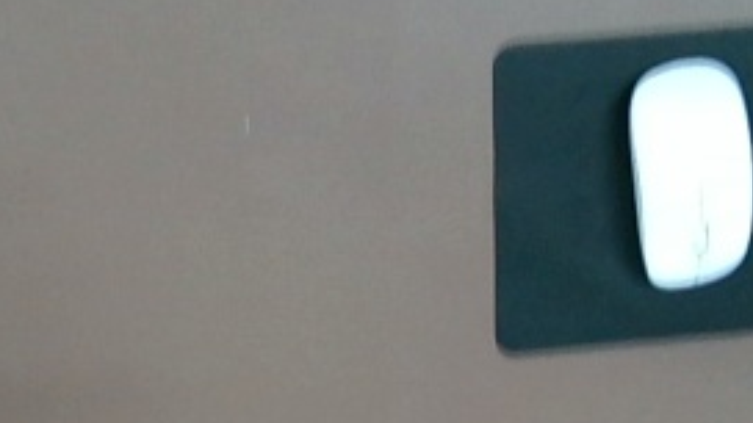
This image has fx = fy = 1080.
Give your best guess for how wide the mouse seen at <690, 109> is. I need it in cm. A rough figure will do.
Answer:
about 6 centimetres
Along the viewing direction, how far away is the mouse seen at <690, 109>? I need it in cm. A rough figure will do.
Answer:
about 53 centimetres
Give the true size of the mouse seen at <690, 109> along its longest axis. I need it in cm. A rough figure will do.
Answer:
about 11 centimetres
